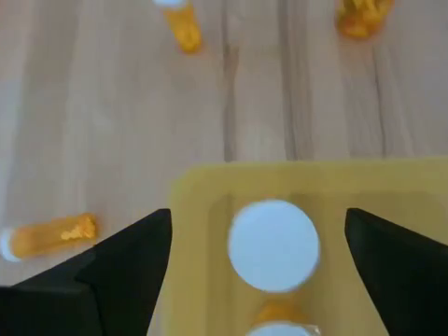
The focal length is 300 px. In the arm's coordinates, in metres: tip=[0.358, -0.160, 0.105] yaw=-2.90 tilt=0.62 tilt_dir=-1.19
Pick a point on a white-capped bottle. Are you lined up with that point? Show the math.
White-capped bottle: at (274, 245)
Spot straight below the gripper: (261, 231)
Gap right in the image ≈ 0.007 m
Gap up in the image ≈ -0.007 m
Image right, in the arm's axes = (cos(yaw), sin(yaw)) = (cos(-2.90), sin(-2.90)) = (-0.971, -0.239)
Image up, in the arm's axes = (-sin(yaw), cos(yaw)) = (0.239, -0.971)
Move = gap right · image right + gap up · image up = 0.007 · (-0.971, -0.239) + (-0.007) · (0.239, -0.971) = (-0.008, 0.005) m
New position = tip + move = (0.358, -0.160) + (-0.008, 0.005) = (0.350, -0.155) m
Distance to move = √((-0.008)² + 0.005²) = 0.009 m
Lined up (within 0.02 m)? 0.009 < 0.02, so yes
